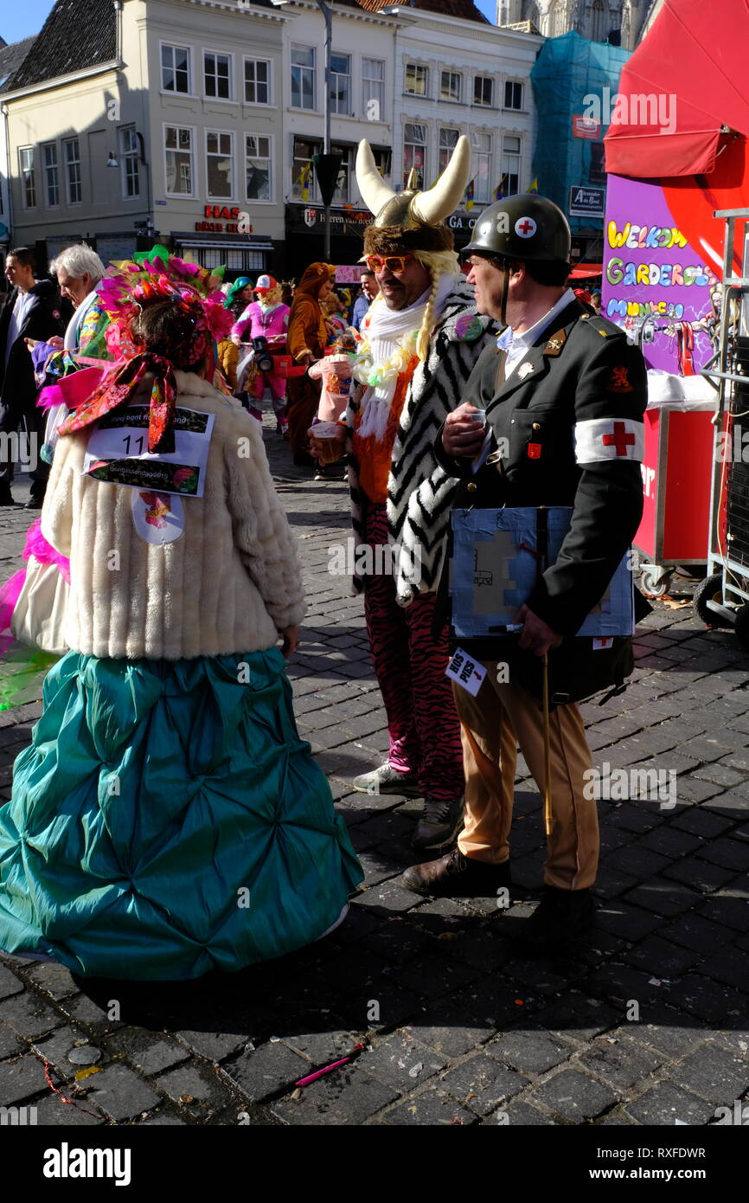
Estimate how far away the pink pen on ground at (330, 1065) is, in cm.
263.5
